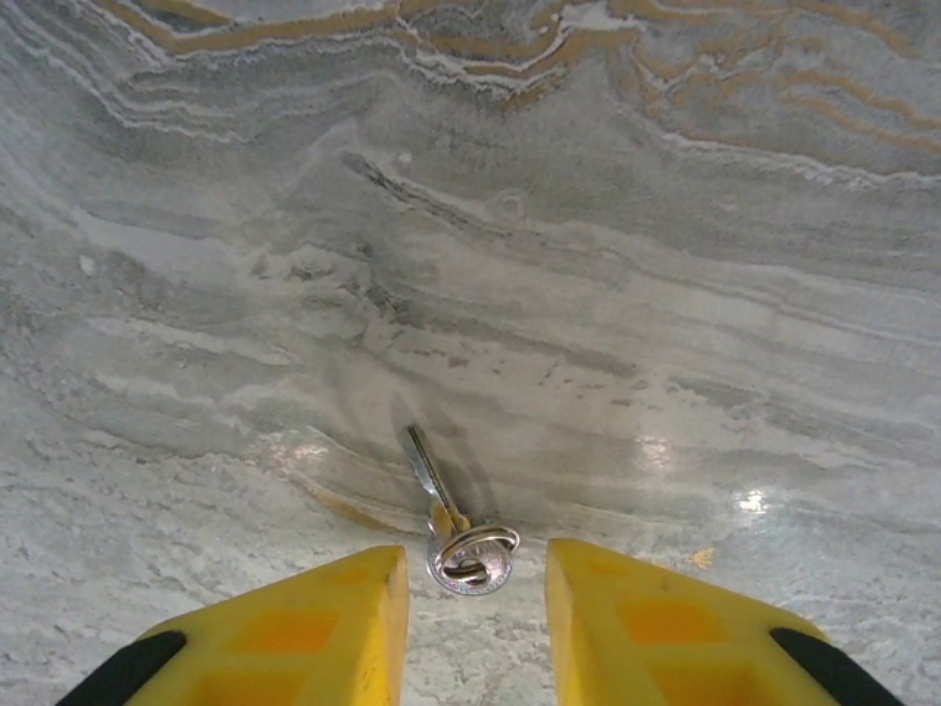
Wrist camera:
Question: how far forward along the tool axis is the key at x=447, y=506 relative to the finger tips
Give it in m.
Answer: 0.01

